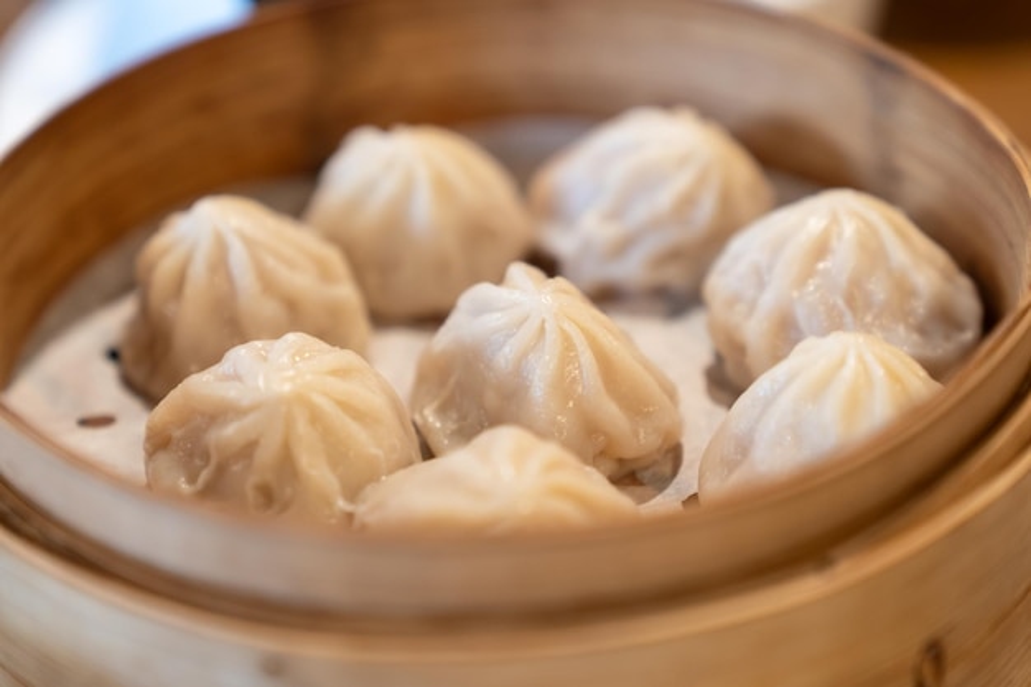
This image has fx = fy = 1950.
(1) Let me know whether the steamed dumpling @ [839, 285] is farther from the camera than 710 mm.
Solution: No.
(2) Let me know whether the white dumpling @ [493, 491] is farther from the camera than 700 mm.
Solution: No.
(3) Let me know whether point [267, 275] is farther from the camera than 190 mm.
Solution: Yes.
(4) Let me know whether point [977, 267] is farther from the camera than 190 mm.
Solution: Yes.
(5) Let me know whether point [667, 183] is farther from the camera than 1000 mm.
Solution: No.
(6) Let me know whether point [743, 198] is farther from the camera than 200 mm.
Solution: Yes.
